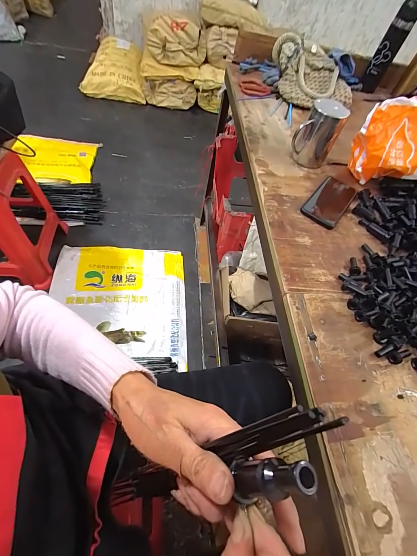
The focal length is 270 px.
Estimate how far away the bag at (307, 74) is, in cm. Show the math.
Edge pixels: (277, 87), (350, 88)
True size ≈ 22.0 cm
Size in pixels = √((350 − 277)² + (88 − 87)²) = 73 px
Depth = focal length × true size ÷ size in pixels = 270 × 22.0 ÷ 73 = 81.4 cm
